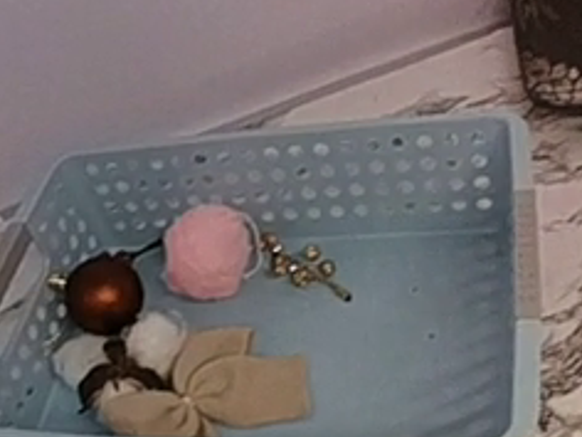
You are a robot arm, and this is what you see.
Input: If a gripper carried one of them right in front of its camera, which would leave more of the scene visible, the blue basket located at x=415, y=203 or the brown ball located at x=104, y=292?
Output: the brown ball
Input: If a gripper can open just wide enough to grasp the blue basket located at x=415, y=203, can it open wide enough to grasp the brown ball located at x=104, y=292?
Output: yes
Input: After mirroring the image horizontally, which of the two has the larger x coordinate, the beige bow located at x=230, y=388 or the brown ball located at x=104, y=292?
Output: the brown ball
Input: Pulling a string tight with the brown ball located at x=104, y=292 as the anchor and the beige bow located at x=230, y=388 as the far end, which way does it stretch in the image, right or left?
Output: right
